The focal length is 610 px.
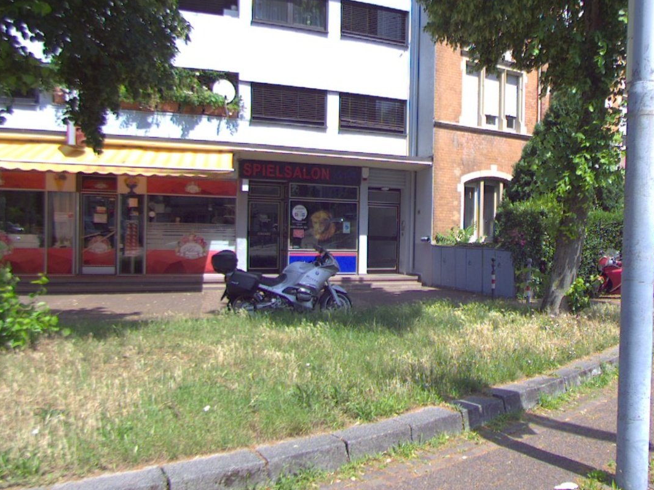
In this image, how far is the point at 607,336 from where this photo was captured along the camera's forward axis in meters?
7.25

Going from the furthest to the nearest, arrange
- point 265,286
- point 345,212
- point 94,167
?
point 345,212 > point 94,167 > point 265,286

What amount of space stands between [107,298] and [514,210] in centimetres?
964

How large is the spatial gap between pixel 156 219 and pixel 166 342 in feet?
35.8

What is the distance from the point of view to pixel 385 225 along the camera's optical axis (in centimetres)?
2002

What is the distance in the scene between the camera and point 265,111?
1737cm

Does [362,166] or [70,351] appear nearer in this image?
[70,351]

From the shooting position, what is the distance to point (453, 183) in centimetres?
1786

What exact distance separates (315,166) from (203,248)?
3757 millimetres

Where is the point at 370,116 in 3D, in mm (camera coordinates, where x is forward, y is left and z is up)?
(18215, -1317, 3711)

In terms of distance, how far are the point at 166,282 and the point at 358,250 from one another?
5.35m

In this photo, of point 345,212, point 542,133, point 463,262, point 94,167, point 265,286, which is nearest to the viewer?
point 542,133

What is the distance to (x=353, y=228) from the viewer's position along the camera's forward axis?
18548mm

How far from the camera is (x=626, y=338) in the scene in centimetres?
721

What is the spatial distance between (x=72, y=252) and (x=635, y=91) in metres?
15.8

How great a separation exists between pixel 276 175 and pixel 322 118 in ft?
6.83

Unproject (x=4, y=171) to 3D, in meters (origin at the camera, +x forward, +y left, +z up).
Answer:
(16.52, 7.94, 1.78)

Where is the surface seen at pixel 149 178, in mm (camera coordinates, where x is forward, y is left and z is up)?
(16824, 4600, 1665)

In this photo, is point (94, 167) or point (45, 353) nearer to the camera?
point (45, 353)

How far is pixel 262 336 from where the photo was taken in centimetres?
708

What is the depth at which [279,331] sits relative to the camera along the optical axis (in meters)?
6.92

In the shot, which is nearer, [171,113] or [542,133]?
[542,133]

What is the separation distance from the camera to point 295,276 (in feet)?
33.1
